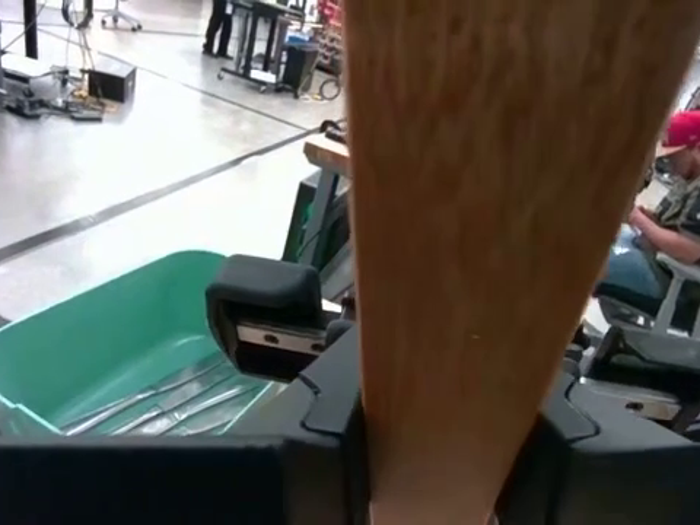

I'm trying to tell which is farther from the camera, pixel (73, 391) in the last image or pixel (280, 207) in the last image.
pixel (280, 207) in the last image
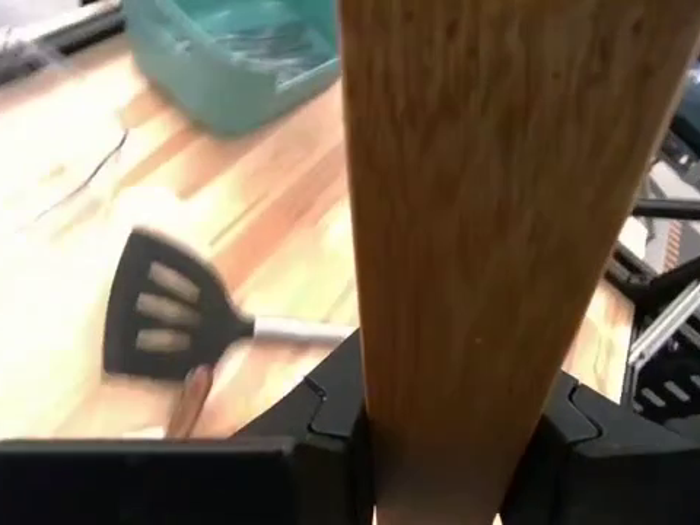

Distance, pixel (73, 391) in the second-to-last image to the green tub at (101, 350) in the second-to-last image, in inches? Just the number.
1.8
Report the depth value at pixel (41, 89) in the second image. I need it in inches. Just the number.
17.9
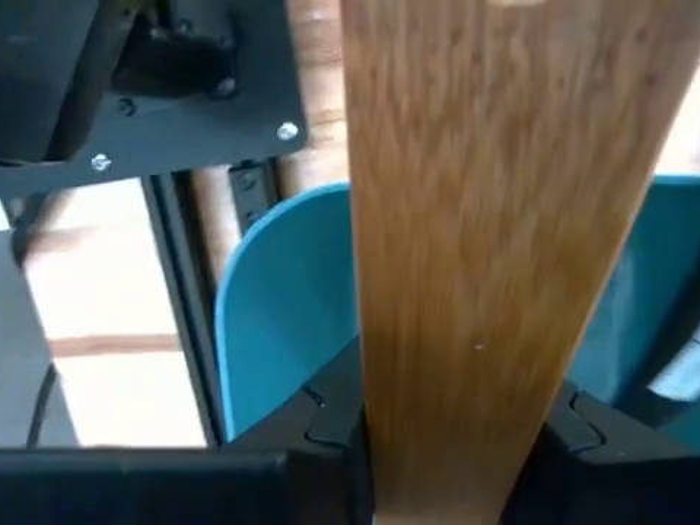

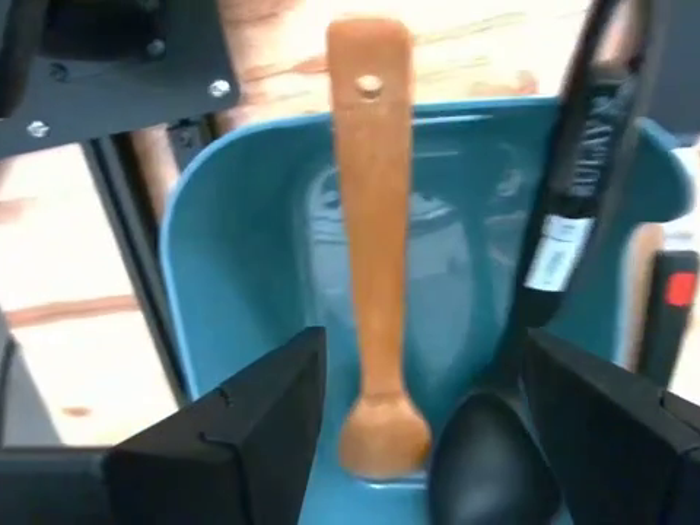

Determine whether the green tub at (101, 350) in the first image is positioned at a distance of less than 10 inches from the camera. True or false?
False
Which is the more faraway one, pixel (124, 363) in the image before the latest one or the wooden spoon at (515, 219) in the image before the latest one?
pixel (124, 363) in the image before the latest one
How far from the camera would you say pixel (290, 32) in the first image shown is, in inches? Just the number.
208.2
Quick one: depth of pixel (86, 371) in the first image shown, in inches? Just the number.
19.3
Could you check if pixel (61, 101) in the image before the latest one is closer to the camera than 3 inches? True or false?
False
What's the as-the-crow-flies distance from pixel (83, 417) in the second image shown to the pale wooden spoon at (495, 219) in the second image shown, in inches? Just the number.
15.2
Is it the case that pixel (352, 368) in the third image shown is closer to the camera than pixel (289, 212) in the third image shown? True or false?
True
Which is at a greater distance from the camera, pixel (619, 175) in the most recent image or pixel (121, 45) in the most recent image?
pixel (121, 45) in the most recent image
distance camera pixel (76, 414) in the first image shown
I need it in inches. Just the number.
18.8
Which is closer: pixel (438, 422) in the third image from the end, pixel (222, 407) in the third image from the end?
pixel (438, 422) in the third image from the end
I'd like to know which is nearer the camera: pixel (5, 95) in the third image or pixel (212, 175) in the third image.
pixel (5, 95) in the third image
